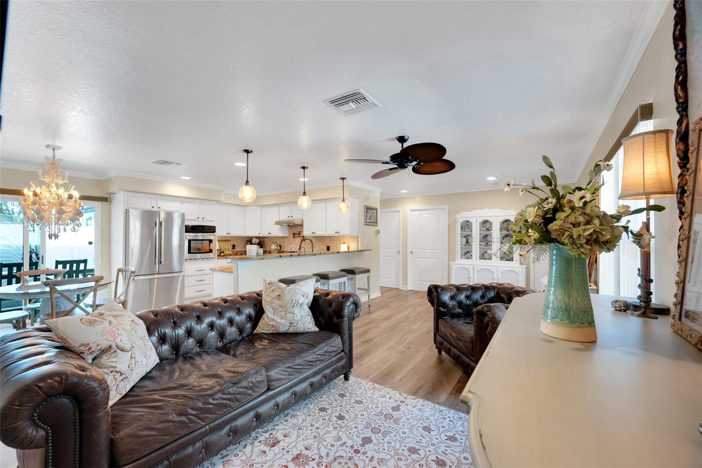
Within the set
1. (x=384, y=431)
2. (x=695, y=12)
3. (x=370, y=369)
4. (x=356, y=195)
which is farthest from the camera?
(x=356, y=195)

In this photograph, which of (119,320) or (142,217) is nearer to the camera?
(119,320)

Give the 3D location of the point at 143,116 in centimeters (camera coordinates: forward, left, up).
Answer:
(276, 193, 109)

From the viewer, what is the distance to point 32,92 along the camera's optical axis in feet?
7.42

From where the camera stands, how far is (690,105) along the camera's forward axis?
1067 millimetres

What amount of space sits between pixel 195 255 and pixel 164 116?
380cm

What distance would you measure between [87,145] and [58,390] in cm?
352

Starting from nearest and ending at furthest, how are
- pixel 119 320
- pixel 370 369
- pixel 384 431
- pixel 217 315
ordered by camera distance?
pixel 119 320, pixel 384 431, pixel 217 315, pixel 370 369

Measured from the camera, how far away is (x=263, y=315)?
2678 millimetres

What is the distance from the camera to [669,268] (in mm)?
1341

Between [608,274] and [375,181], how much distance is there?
3.87m

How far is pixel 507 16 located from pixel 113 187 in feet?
19.2

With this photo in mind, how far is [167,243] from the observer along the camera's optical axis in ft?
17.6

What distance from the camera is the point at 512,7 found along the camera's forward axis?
147 centimetres

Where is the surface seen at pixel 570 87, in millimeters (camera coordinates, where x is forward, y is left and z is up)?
(2230, -1649, 1100)

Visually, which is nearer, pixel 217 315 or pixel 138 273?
pixel 217 315

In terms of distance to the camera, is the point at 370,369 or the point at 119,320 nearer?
the point at 119,320

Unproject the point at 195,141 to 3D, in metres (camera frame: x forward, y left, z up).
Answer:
(3.44, 1.79, 1.08)

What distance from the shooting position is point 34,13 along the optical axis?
4.92ft

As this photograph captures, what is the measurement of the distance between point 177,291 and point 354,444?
486 cm

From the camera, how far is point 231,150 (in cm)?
381

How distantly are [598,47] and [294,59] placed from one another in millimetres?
1841

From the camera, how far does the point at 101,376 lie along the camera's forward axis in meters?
1.30
